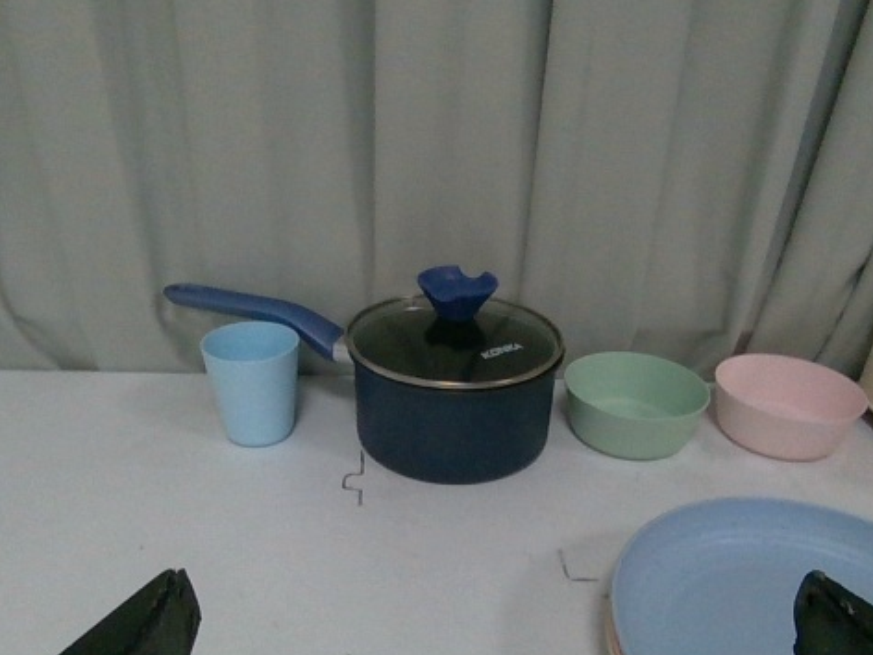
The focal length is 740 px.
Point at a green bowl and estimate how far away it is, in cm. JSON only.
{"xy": [664, 393], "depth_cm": 65.0}
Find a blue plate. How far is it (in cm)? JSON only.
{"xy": [705, 581], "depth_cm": 45.2}
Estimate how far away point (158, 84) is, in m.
0.547
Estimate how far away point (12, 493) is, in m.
0.545
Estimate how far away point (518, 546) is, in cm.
50.1
